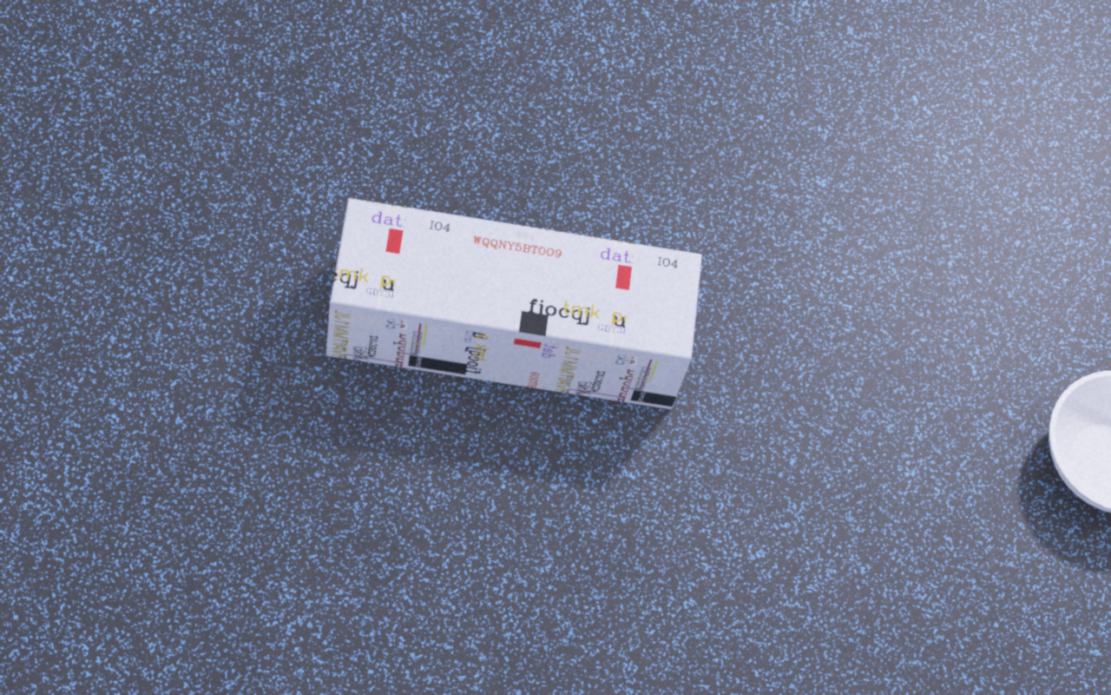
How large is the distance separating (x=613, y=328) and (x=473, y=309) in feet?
0.254

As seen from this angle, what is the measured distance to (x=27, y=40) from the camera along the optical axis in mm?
1454

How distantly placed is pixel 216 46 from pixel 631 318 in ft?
1.053

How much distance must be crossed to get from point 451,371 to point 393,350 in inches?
1.49

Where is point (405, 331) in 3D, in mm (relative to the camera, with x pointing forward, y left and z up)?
(1348, 83, 9)

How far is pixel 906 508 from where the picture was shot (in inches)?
54.80

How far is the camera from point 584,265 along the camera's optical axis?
1.354m

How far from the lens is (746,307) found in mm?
1435

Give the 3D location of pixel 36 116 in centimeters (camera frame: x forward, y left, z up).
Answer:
(143.3, 30.5, 13.5)

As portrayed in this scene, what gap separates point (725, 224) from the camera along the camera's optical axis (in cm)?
145.6

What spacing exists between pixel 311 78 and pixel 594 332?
261mm

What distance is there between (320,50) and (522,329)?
253 millimetres

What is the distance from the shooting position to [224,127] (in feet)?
4.739

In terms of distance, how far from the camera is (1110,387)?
4.646ft

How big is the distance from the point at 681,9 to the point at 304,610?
17.93 inches

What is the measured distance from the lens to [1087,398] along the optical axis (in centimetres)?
141.7

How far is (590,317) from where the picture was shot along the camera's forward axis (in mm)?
1340

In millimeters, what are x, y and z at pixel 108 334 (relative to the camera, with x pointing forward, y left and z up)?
(1380, 253, 7)
